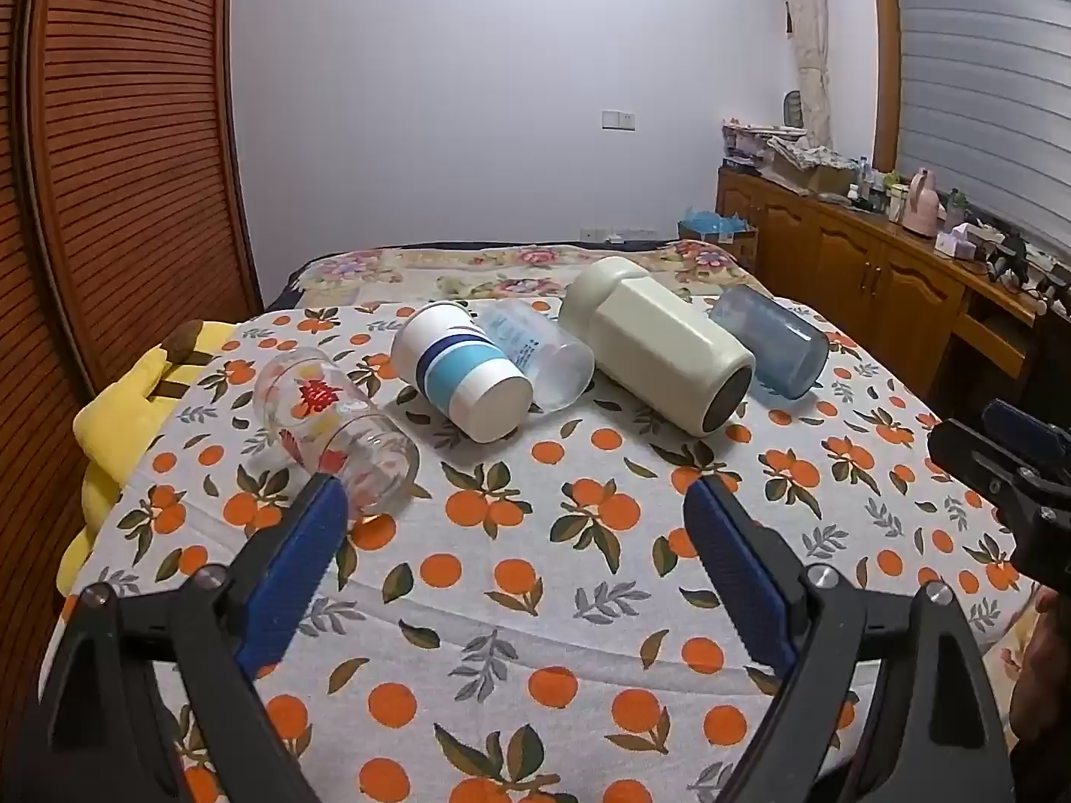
Moving the orange-print cloth near (521, 567) over to the blue translucent cup near (770, 343) requires a horizontal shift in the frame to the right.
With the camera unmoved, the horizontal direction the yellow plush toy must move in to be centred is right.
The horizontal direction the cream cup near (664, 343) must move in the image to reach the yellow plush toy is left.
Vertical direction in the photo, the cream cup near (664, 343) to the orange-print cloth near (521, 567): down.
The way the blue translucent cup near (770, 343) must go, vertically in the frame, to land at the orange-print cloth near (521, 567) is down.
